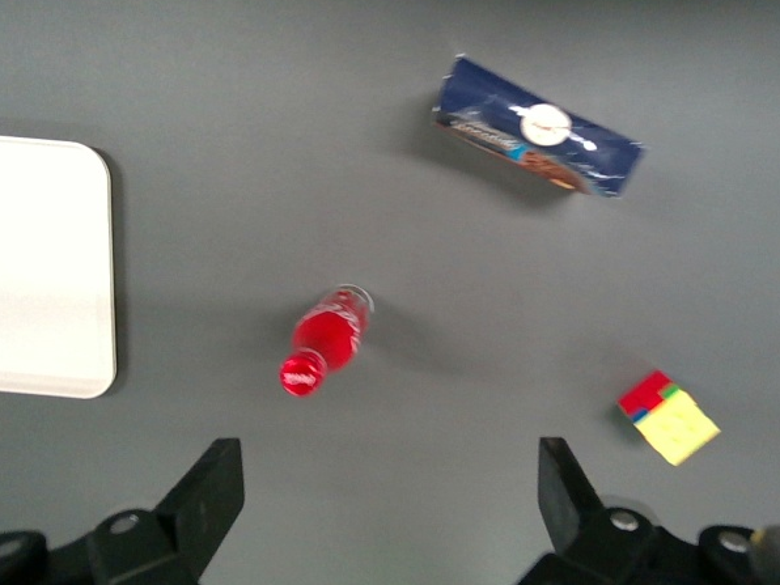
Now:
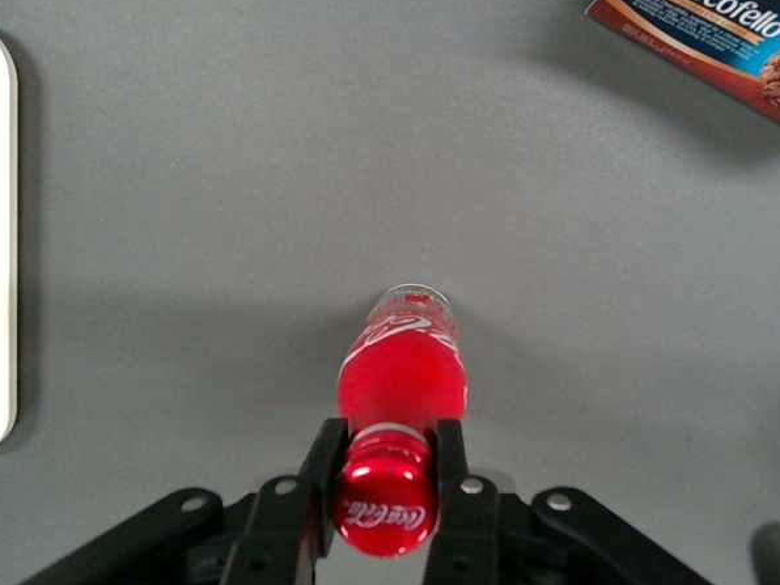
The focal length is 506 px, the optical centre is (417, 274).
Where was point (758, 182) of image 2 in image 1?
[543, 216]
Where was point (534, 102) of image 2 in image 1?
[408, 176]
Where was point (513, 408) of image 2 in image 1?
[409, 355]
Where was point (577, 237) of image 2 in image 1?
[439, 253]
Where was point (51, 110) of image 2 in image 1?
[129, 192]
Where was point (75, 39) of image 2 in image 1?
[141, 151]
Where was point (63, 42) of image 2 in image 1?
[134, 153]
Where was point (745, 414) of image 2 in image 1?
[548, 353]
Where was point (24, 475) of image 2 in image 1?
[122, 406]
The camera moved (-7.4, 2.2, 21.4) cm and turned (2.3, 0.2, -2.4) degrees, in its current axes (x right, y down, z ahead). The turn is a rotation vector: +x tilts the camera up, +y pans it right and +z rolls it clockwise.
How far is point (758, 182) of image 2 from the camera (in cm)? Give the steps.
In image 1: (543, 216)
Lens distortion: small
With the camera's turn undone = (543, 216) rotated by (-2.3, -0.2, 2.4) degrees = (543, 242)
Shift in x = 543 - 758 = -215 px
Pixels from centre = 543 - 417 = 126 px
Depth = (focal length * move right - pixels from centre * move ahead) / shift = (506 * (-7.4) - 126 * 21.4) / (-215) = (-3744.4 - 2696.4) / (-215) = -6440.8 / (-215) = 30.0 cm
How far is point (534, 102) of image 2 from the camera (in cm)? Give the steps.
In image 1: (408, 176)
Lens distortion: small
With the camera's turn undone = (408, 176) rotated by (-2.3, -0.2, 2.4) degrees = (410, 197)
Shift in x = 410 - 534 = -124 px
Pixels from centre = 410 - 417 = -7 px
Depth = (focal length * move right - pixels from centre * move ahead) / shift = (506 * (-7.4) - (-7) * 21.4) / (-124) = (-3744.4 - (-149.8)) / (-124) = -3594.6 / (-124) = 29.0 cm
